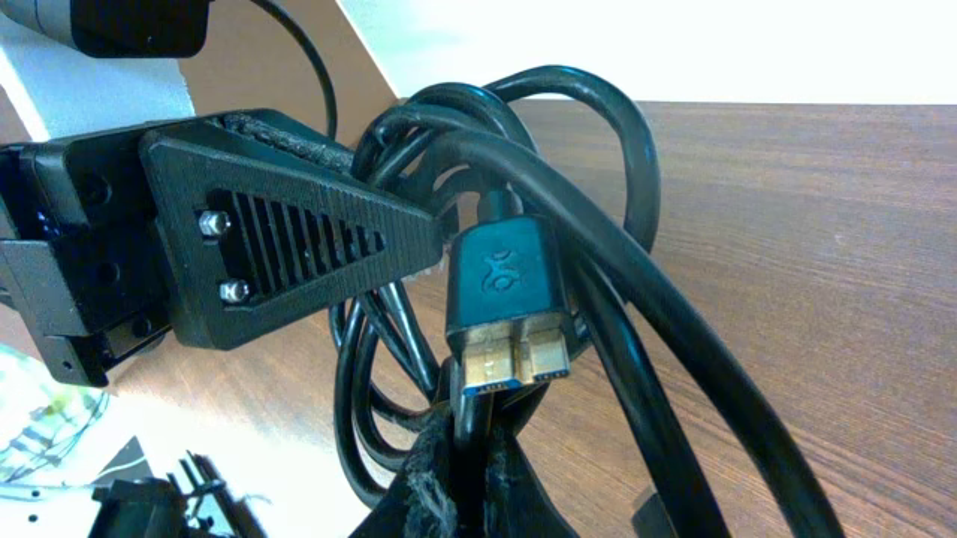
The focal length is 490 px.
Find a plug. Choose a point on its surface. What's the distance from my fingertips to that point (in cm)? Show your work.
Where the fingertips would meet: pixel (473, 445), depth ≈ 9.5 cm
Plug: pixel (506, 308), depth ≈ 7.9 cm
Forward = object depth - fingertip depth = 7.9 - 9.5 = -1.6 cm
Right of the fingertips ≈ 0.5 cm
Down from the fingertips ≈ -2.8 cm
Straight-line distance = sqrt(forward^2 + right^2 + down^2) = sqrt((-1.6)^2 + 0.5^2 + (-2.8)^2) = 3.3 cm
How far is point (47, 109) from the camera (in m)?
0.127
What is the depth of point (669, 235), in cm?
52.9
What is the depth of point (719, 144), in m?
0.584
